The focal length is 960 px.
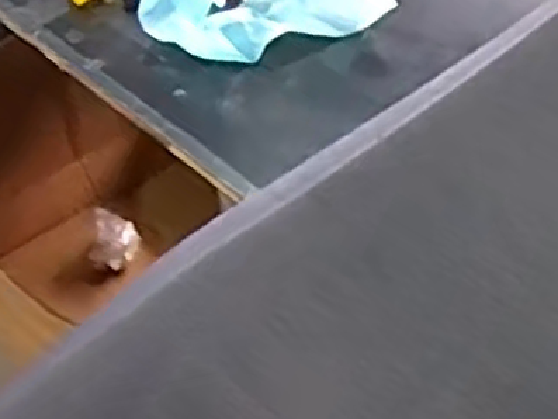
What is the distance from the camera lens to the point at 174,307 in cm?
62.1

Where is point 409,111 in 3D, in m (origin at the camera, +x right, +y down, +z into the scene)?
(0.110, -0.082, 0.801)

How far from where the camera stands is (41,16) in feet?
3.386

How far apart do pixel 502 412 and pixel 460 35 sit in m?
0.486

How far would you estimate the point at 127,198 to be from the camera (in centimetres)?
199.1

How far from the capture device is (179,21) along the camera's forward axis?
940 mm

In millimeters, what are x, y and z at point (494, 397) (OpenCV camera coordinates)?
(146, 127, 641)

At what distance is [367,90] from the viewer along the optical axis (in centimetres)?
97.5

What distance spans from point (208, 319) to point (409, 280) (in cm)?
15.5

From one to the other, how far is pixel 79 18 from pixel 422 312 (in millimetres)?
541

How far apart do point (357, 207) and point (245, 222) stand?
3.60 inches

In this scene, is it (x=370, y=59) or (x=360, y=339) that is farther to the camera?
(x=370, y=59)

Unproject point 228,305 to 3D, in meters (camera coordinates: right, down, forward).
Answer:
(-0.033, 0.064, 0.638)

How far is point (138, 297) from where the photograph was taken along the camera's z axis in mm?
614

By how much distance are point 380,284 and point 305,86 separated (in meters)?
0.333

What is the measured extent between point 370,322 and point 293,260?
0.070 meters

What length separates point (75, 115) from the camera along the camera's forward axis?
1967 mm

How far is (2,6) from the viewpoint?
40.85 inches

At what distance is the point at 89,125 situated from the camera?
1995mm
